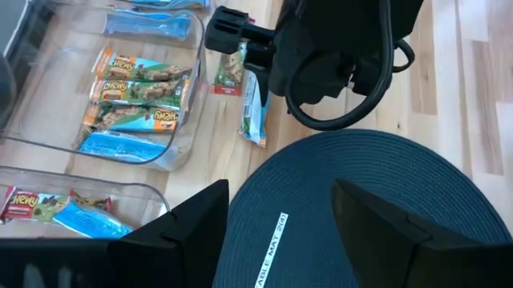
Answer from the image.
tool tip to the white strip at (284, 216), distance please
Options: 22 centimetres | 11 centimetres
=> 22 centimetres
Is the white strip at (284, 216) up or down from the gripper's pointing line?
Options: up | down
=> down
